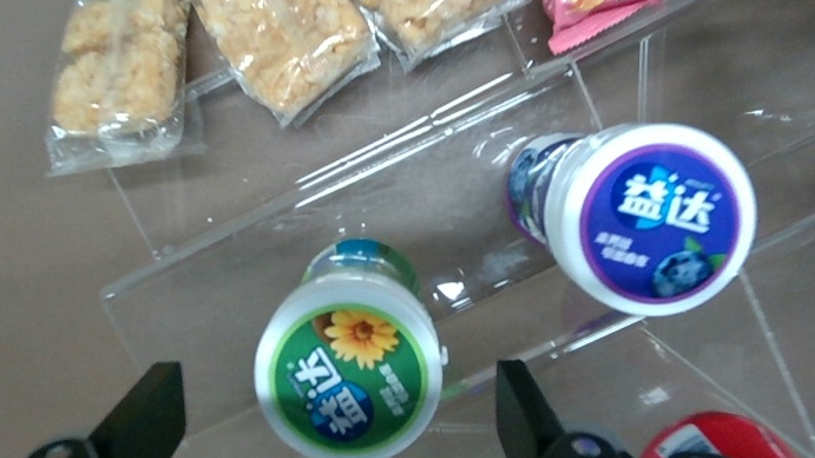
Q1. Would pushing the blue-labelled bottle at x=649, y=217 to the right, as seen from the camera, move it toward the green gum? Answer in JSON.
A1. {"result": "no"}

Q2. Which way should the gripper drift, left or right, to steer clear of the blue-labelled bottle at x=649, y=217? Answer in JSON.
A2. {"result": "left"}

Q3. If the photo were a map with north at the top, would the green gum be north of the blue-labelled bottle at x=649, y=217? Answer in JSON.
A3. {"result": "no"}

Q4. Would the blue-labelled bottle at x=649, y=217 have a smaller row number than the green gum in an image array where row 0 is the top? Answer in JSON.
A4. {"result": "yes"}

